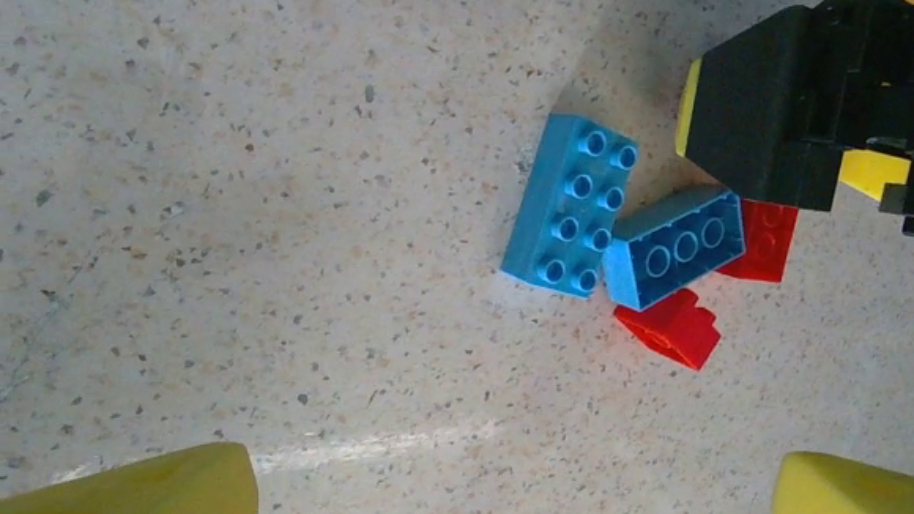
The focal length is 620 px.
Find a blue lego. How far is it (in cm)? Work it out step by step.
Location: (572, 201)
Opposite edges: (545, 287), (597, 125)
Span in the image = sqrt((597 - 545)**2 + (287 - 125)**2) = 170 px
Actual span ~ 6.1 cm
Distance = focal length * actual span / span in the image = 620 * 6.1 / 170 = 22.2 cm
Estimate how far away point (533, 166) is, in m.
0.234
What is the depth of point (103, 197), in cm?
16.9
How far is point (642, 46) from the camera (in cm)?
25.0
